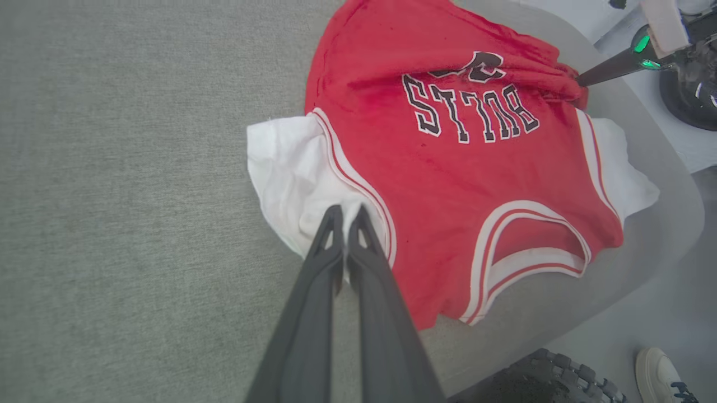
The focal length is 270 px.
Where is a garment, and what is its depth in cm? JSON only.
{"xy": [494, 179], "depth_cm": 24.1}
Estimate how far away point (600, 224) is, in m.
0.262
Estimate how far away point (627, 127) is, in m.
0.399
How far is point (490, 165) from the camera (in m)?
0.244
